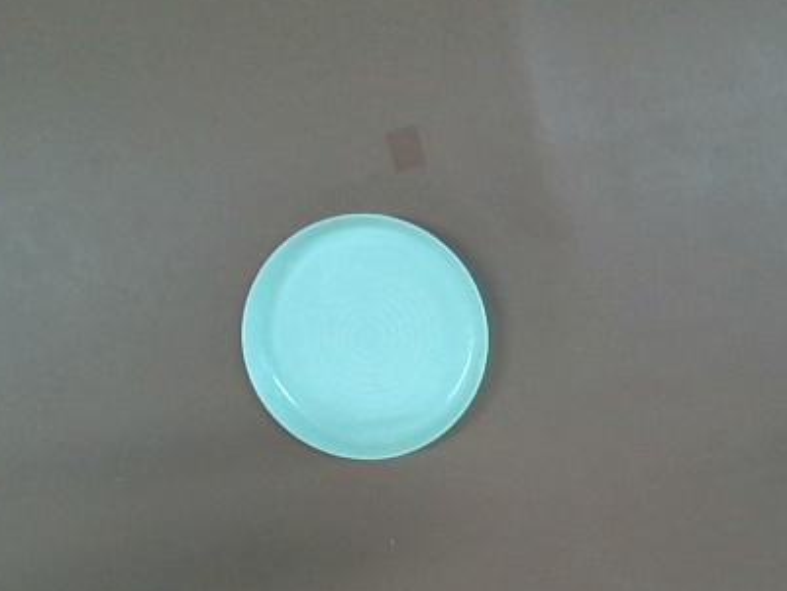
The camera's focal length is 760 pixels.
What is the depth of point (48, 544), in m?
0.609
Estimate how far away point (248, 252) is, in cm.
57.4
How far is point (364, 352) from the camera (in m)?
0.585
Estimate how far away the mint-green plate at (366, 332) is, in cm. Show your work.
Physical span ≈ 18.6 cm
Edges: (242, 336), (487, 336)
Span in pixels = 487 − 242 = 245 px
Distance from the camera = focal length × physical span ÷ span in pixels = 760 × 18.6 ÷ 245 = 57.7 cm
